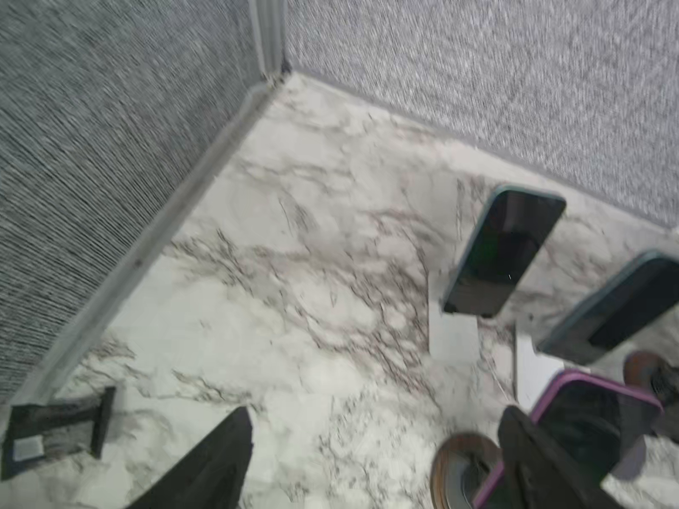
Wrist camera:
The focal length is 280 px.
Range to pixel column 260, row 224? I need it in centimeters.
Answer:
38.8 centimeters
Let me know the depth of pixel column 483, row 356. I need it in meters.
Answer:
0.338 meters
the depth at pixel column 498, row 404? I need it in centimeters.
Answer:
31.7 centimeters
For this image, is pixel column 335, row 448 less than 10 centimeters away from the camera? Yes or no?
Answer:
no
